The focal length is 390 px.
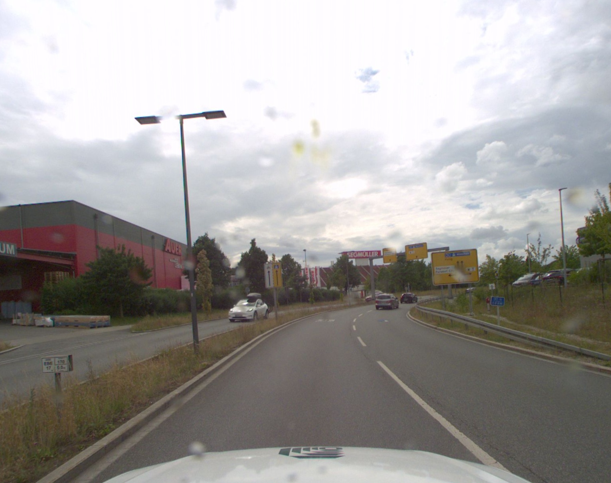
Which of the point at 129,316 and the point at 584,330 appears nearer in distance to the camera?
the point at 584,330

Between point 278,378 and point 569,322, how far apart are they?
12.5m

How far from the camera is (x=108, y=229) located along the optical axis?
4457 centimetres

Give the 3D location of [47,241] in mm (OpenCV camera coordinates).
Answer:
(-25107, 91, 38322)

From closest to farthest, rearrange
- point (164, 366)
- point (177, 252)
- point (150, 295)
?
point (164, 366)
point (150, 295)
point (177, 252)

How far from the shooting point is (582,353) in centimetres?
871

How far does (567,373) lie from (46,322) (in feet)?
102

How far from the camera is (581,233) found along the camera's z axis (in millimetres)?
25459

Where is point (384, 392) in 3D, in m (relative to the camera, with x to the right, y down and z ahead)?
(1.31, 2.46, 6.15)

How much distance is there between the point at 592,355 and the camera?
8379 millimetres

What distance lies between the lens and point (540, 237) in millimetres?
29344

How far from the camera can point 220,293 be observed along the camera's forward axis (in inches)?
1987

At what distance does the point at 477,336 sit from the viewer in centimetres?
1358

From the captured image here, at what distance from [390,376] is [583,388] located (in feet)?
10.2

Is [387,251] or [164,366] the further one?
[387,251]

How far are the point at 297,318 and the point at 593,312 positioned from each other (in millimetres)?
16763

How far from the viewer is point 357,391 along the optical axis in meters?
6.11

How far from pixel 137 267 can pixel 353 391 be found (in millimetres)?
30369

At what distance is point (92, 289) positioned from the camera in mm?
31934

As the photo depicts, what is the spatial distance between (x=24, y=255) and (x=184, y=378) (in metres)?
32.5

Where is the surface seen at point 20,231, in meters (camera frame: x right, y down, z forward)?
(-27.88, -0.79, 38.57)

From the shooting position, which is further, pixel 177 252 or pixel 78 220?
pixel 177 252

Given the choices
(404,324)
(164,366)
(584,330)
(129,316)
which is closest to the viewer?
(164,366)
